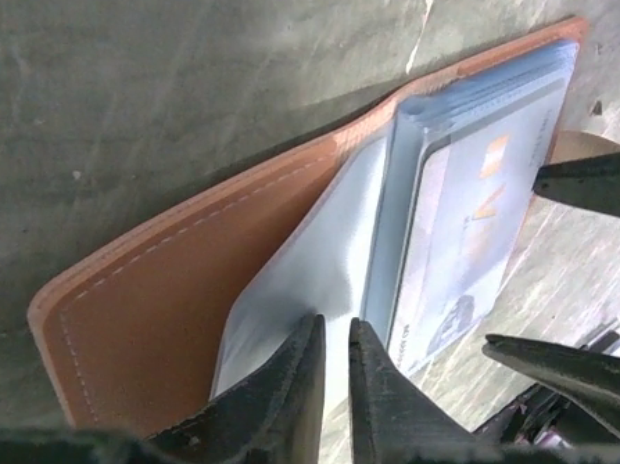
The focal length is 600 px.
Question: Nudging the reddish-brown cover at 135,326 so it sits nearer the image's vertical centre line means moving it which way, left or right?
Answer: right

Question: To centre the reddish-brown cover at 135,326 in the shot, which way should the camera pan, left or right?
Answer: left

